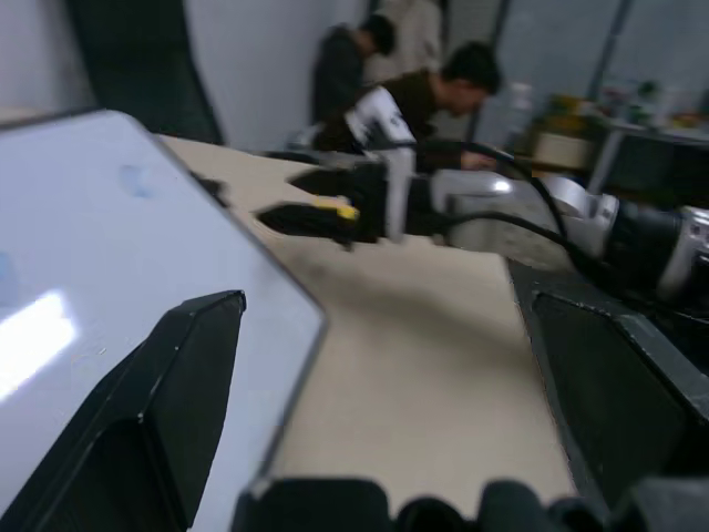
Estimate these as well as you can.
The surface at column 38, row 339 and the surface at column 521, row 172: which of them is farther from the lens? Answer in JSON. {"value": "surface at column 521, row 172"}
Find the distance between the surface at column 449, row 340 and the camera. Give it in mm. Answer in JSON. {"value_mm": 332}
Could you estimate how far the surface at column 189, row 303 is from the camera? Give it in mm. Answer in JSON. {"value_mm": 85}
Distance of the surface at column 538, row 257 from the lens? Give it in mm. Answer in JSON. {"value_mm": 314}
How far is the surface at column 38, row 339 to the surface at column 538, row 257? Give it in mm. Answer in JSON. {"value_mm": 296}
